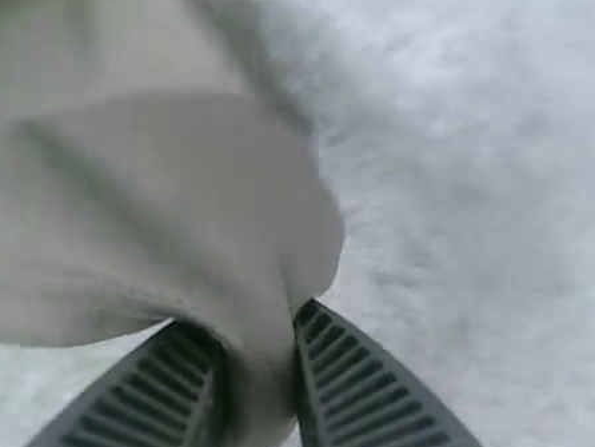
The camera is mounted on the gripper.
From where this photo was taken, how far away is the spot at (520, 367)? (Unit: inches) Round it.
13

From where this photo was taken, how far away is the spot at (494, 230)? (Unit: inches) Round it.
13

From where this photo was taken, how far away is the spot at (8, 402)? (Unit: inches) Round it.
11

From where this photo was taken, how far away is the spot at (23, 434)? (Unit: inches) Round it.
11

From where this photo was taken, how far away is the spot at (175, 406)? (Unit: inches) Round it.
4

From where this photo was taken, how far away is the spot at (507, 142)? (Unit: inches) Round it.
13

